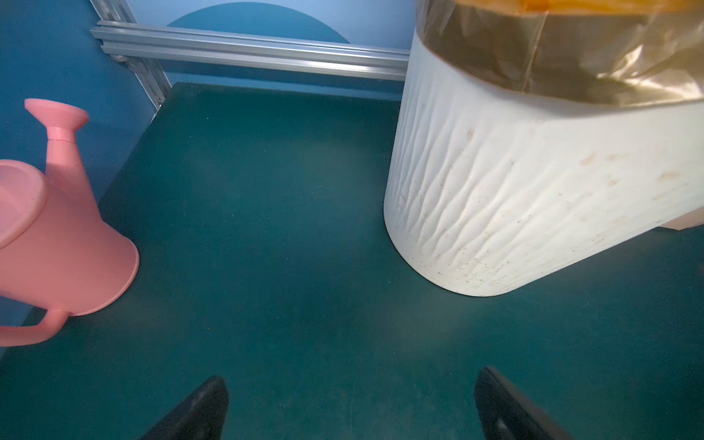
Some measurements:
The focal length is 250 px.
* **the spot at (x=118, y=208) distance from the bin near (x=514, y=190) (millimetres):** 435
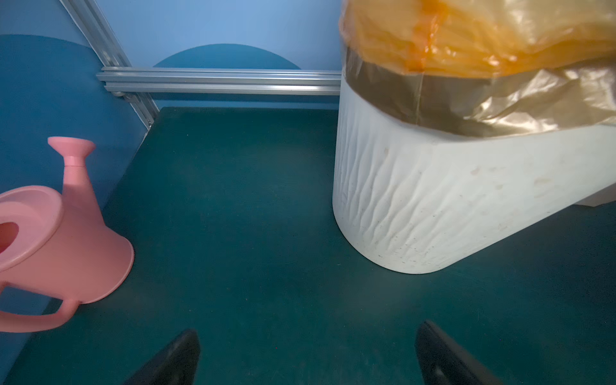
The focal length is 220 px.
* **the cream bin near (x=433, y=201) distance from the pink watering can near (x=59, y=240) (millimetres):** 355
